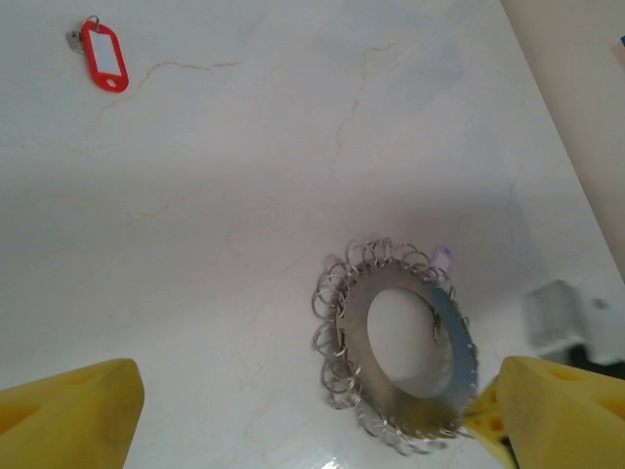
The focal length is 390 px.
In image pixel coordinates, with x growing rightward, does the red key seen at (104, 57) have a larger x value than the small pale tag seen at (441, 262)?
Answer:
no
Would the small pale tag seen at (441, 262) need a longer hook than the red key seen at (104, 57) to pull it in to the camera?
Answer:
yes
If a laser dot intended for the small pale tag seen at (441, 262) fell on the red key seen at (104, 57), would the dot be off to the left or right of where it should be?
Answer:
left
